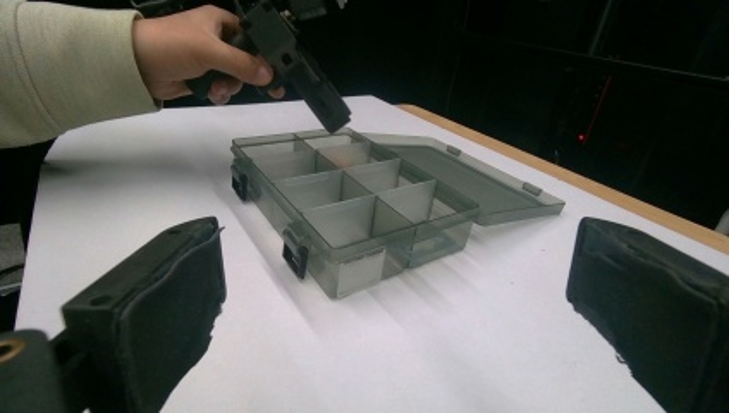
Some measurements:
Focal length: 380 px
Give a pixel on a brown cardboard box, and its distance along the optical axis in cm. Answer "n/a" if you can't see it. n/a
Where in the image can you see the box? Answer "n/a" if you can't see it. (361,207)
